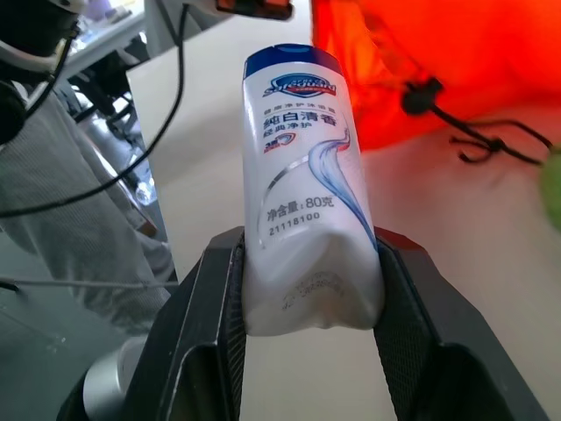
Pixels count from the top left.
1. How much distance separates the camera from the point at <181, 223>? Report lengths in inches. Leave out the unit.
10.2
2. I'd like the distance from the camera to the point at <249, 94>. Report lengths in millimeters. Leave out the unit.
109
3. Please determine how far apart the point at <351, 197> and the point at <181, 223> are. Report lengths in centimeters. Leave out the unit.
20.3
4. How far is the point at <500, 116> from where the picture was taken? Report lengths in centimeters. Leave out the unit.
20.1
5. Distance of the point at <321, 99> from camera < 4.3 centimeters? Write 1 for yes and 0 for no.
0
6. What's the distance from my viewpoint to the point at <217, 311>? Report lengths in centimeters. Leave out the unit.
6.1
